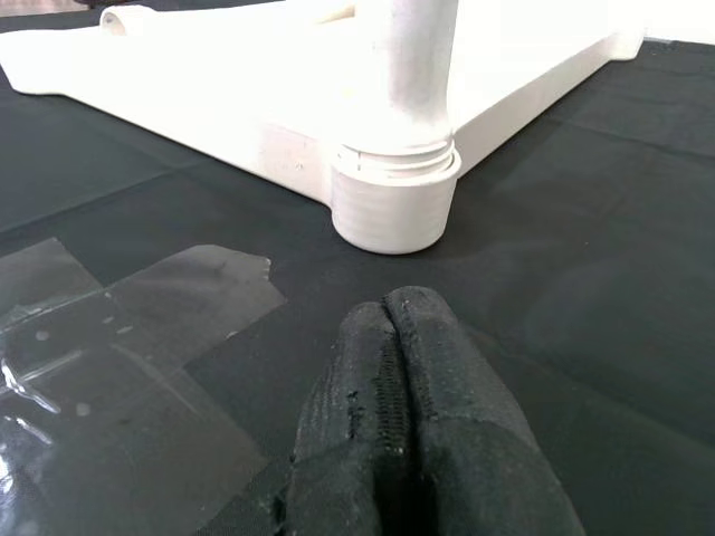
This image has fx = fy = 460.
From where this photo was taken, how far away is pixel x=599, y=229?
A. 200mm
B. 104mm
A. 200mm
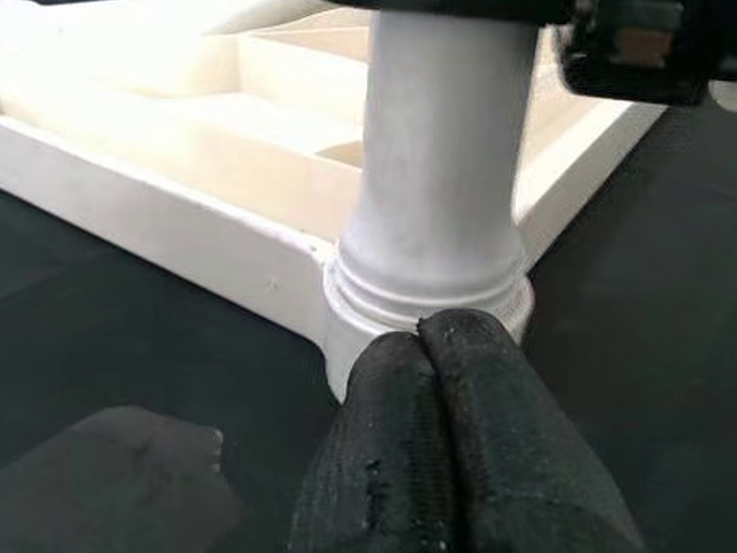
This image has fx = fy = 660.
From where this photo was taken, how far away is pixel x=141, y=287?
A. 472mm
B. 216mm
B. 216mm
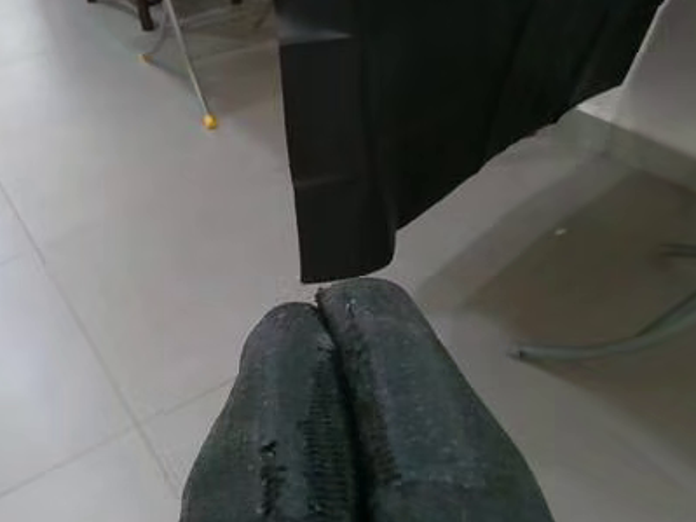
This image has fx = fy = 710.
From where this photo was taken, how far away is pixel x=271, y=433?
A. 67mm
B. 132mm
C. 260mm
A. 67mm
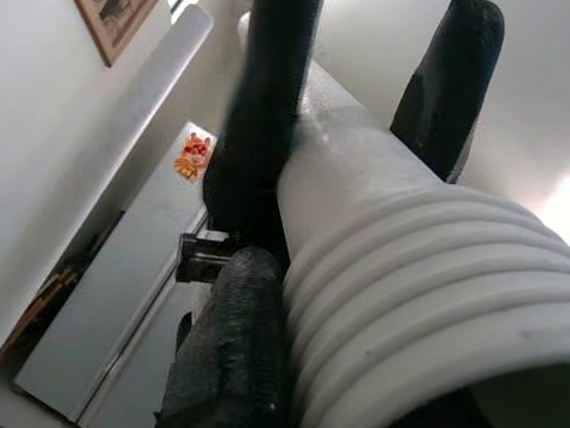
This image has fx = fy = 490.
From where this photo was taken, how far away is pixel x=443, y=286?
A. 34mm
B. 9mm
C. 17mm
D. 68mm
D. 68mm
